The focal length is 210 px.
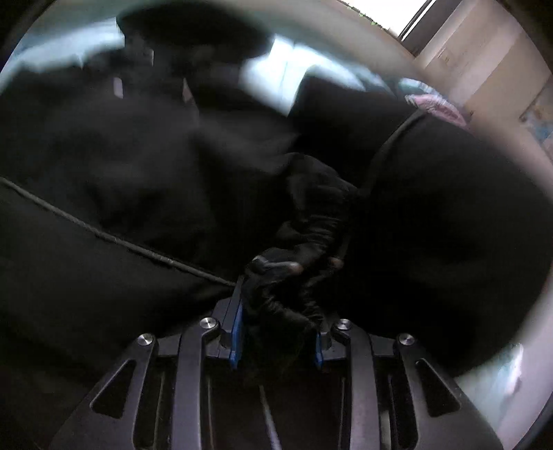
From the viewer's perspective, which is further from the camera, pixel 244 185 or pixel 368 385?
pixel 244 185

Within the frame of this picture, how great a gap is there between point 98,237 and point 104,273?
0.064 feet

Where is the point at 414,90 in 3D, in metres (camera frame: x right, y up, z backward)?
(0.479, 0.485, -0.500)

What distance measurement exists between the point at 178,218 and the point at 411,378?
0.401ft

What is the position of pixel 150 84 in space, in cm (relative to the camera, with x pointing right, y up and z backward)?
(-11.3, 13.1, -13.2)

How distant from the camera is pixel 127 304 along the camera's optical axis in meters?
0.078

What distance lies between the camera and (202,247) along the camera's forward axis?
10.8 cm

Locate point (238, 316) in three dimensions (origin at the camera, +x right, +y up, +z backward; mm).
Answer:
(-15, -35, -80)

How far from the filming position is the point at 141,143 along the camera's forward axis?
0.099 meters

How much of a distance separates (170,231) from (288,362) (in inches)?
3.48

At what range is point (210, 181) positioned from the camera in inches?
4.41

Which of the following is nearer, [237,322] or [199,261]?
[237,322]

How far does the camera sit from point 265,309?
0.081m

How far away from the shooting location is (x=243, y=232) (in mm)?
114

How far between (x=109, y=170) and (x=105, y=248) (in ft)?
0.136

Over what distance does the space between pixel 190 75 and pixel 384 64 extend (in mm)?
752

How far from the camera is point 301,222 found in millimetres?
98

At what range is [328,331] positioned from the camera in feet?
0.243

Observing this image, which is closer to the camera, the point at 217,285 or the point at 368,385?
the point at 368,385

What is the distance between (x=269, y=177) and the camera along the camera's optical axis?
4.37 inches

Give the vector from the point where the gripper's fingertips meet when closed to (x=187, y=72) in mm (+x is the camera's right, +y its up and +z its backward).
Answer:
(-91, 196, -26)

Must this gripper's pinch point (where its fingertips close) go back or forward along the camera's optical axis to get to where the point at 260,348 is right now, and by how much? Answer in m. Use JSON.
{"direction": "back", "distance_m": 0.041}

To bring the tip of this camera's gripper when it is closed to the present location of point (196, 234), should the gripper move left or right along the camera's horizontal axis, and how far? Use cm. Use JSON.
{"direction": "left", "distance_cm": 4.3}

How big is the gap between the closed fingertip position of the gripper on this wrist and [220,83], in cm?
18.5
